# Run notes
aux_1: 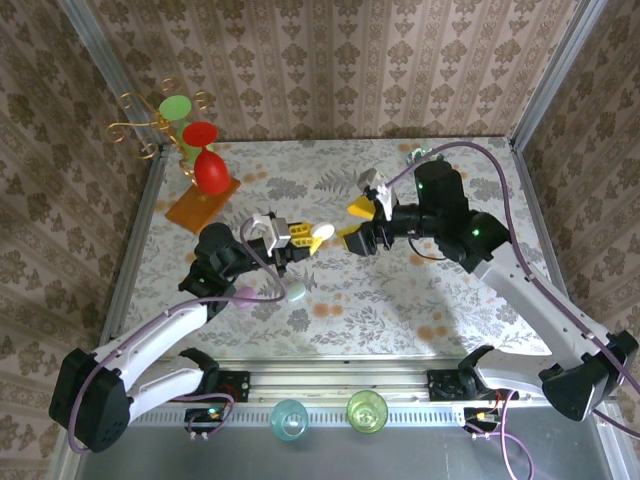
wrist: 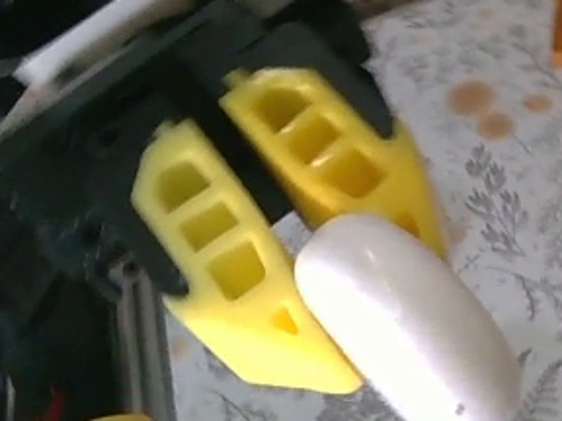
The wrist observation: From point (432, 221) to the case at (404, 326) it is 0.033 m.
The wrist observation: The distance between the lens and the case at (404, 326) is 0.128 m.
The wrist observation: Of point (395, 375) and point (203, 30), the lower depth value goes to point (395, 375).
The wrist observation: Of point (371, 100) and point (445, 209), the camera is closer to point (371, 100).
